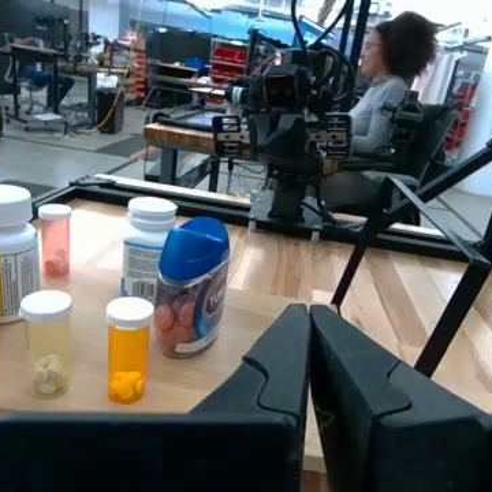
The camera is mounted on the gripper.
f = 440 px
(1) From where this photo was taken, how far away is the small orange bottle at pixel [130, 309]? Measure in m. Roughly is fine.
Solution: I'd estimate 0.26 m.
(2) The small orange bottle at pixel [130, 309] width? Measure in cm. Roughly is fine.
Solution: 2 cm wide.
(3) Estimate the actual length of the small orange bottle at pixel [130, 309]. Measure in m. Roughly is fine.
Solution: Somewhere around 0.06 m.
